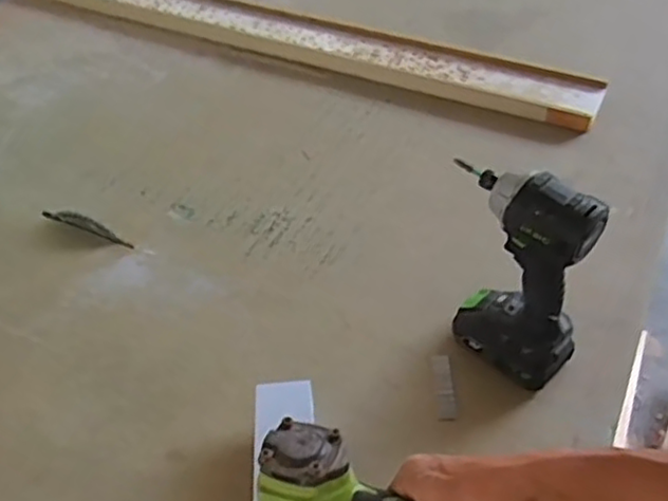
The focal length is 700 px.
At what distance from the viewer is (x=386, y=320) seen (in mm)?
808

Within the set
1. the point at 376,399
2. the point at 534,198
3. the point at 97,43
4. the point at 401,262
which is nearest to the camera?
the point at 534,198

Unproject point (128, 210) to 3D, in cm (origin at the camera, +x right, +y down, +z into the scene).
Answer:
(-27.5, -5.3, 94.5)

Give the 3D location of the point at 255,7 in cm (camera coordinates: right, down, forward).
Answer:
(-14.4, -44.3, 128.5)

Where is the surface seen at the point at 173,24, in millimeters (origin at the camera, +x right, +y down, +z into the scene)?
(-288, -406, 1268)

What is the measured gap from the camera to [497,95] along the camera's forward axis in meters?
1.082

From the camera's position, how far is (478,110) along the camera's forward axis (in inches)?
42.71

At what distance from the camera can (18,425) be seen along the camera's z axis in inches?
28.48

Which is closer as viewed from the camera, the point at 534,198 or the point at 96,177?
the point at 534,198

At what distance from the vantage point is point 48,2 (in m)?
1.349

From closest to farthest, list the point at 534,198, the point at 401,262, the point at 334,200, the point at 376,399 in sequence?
1. the point at 534,198
2. the point at 376,399
3. the point at 401,262
4. the point at 334,200

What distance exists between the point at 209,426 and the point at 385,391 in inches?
7.28

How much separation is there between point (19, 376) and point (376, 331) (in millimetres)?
394

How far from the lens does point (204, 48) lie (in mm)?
1225

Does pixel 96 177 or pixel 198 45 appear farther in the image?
pixel 198 45

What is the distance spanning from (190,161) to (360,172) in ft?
0.799

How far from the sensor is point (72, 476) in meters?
0.683

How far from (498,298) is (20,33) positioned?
0.968 meters

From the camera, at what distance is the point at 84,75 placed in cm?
119.0

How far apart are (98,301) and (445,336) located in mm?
412

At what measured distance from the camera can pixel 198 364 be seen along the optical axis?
30.34 inches

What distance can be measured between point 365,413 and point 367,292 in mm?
166
